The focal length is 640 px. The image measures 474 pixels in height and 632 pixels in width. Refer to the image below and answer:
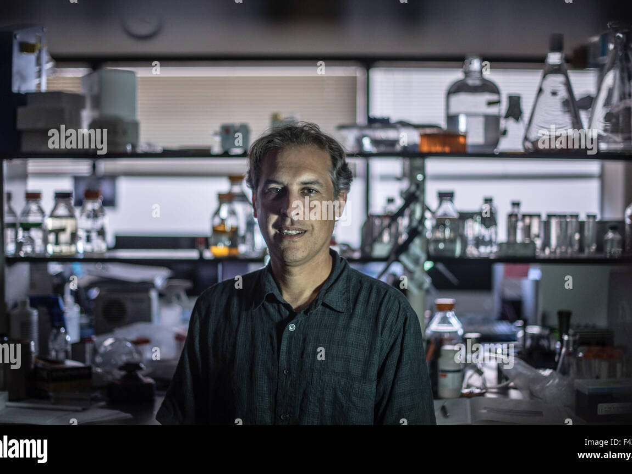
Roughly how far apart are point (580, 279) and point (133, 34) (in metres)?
2.01

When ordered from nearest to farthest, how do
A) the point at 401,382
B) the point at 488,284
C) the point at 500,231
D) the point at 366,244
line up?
the point at 401,382, the point at 366,244, the point at 488,284, the point at 500,231

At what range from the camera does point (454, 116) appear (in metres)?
2.05

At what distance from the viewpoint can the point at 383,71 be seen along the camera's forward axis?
3.81 m

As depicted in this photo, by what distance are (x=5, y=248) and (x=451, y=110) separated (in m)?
1.51

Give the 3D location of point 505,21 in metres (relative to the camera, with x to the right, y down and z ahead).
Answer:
(0.70, -0.80, 2.34)

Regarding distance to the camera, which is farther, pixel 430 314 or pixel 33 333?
pixel 430 314

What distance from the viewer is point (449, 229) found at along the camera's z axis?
205cm

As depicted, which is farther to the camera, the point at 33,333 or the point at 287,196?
the point at 33,333

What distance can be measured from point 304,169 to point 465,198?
8.28 feet

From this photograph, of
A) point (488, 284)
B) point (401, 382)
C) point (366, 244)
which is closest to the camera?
point (401, 382)

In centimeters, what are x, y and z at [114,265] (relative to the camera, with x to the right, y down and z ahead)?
(-96, 14, 305)

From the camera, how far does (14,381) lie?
1.88 m

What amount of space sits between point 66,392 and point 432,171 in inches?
99.3

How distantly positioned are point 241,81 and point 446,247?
7.14 feet

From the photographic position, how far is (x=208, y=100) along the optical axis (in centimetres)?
383

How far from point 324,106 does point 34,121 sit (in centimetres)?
197

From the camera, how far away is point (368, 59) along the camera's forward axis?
10.2 feet

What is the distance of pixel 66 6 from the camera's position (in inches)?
84.9

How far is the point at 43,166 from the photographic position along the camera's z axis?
3.89 metres

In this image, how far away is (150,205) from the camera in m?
4.08

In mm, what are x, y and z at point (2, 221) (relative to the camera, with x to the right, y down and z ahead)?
(-996, -48, 2027)

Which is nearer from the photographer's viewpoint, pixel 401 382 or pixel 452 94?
pixel 401 382
